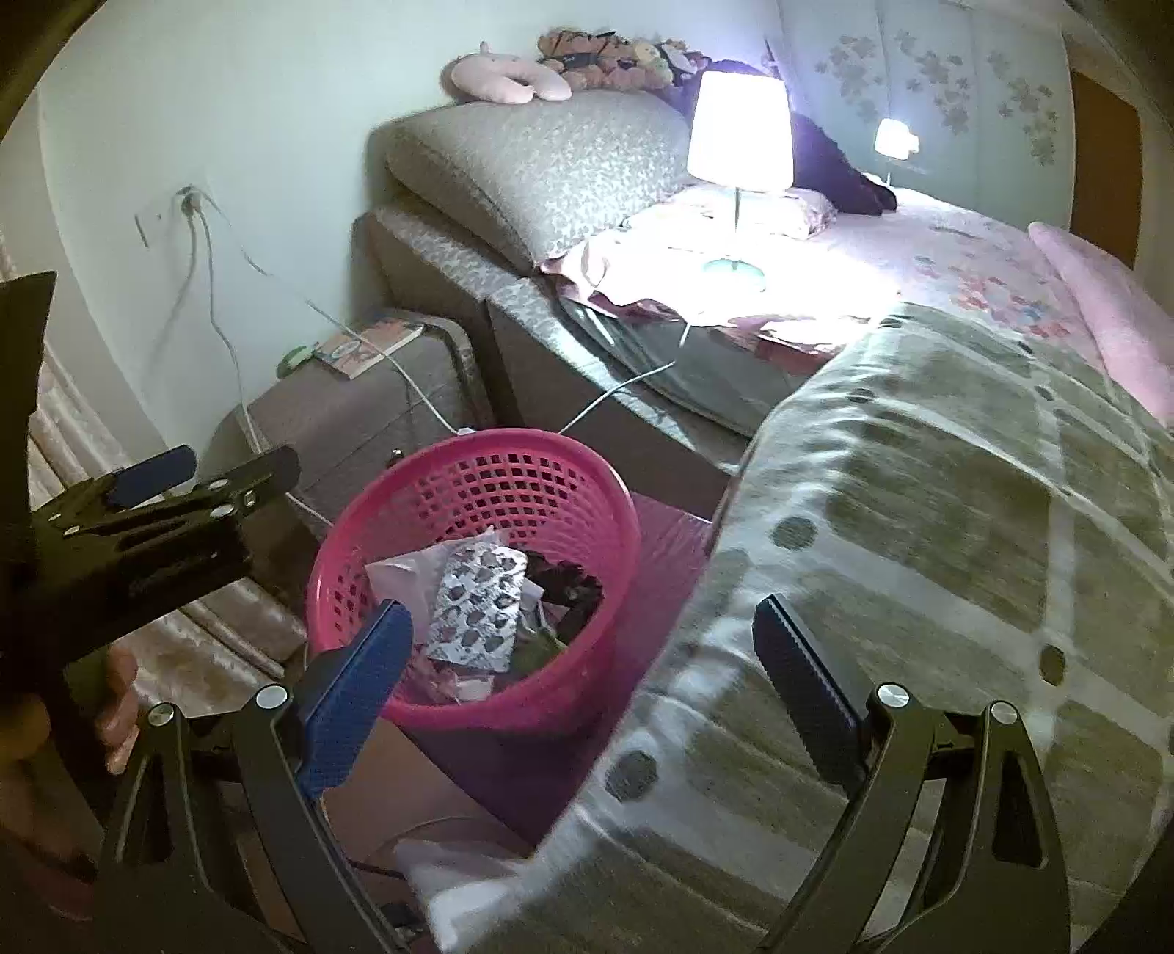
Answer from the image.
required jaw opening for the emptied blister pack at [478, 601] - 2.3 inches
